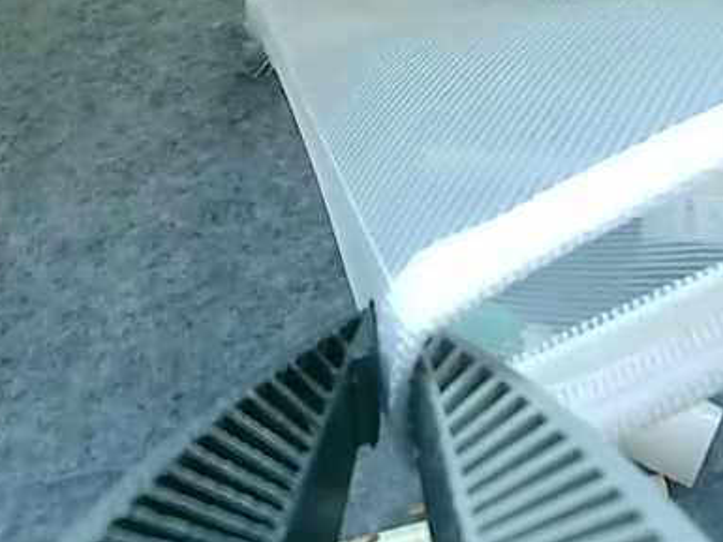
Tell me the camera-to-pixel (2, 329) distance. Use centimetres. 25.5 centimeters
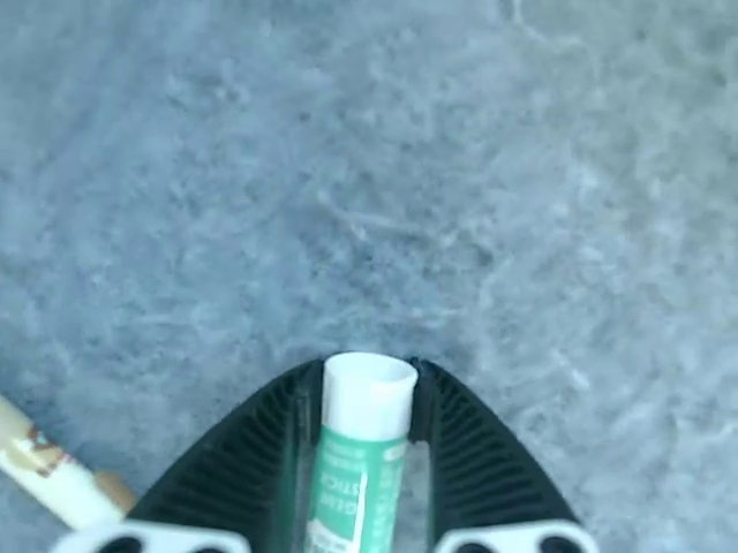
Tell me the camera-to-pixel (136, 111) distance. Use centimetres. 11.3 centimeters
